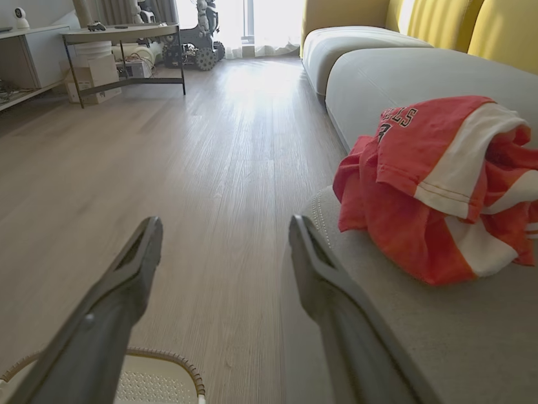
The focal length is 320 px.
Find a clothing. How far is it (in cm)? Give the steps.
Position in the image: (448, 191)
Edge pixels: (420, 279), (513, 112)
Size in the image = √((513 - 420)² + (279 - 112)²) = 191 px
Real size ≈ 15.1 cm
Distance from the camera = focal length × real size / size in the image = 320 × 15.1 / 191 = 25.3 cm
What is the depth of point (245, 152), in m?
1.453
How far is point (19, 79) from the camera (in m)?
2.120
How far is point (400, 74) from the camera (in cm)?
101.2
